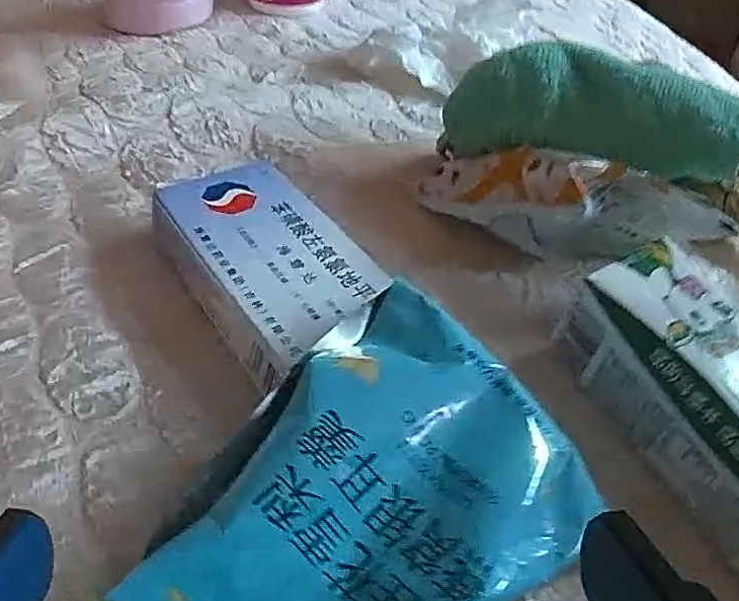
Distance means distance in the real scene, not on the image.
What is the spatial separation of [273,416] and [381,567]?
4.2cm

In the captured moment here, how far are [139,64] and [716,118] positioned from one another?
0.275 meters

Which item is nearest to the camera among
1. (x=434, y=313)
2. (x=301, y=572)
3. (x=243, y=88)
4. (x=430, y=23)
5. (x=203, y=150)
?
(x=301, y=572)

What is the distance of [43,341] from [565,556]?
0.539ft

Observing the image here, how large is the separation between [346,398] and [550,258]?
0.423 feet

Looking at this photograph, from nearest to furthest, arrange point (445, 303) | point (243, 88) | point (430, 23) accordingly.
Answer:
point (445, 303)
point (243, 88)
point (430, 23)

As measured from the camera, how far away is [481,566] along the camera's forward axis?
4.66 inches

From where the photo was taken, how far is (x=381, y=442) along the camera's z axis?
0.438ft

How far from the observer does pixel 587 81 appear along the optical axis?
21.0cm

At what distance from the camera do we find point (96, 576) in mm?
132

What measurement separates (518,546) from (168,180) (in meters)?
0.184

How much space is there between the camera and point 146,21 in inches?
12.49

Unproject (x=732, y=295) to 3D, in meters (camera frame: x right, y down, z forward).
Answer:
(0.162, -0.004, 0.243)

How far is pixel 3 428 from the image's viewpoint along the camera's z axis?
153 mm

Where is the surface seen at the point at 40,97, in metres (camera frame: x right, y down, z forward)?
(-0.162, -0.105, 0.269)

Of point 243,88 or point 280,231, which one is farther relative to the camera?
point 243,88

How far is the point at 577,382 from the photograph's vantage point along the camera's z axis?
7.57 inches

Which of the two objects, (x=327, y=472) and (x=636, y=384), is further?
(x=636, y=384)

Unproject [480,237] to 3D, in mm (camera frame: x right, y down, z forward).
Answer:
(43, -24, 237)

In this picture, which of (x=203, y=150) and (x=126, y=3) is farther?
(x=126, y=3)

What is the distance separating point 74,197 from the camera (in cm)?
22.2

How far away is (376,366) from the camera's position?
14.5 centimetres

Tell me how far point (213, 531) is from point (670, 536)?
0.436ft
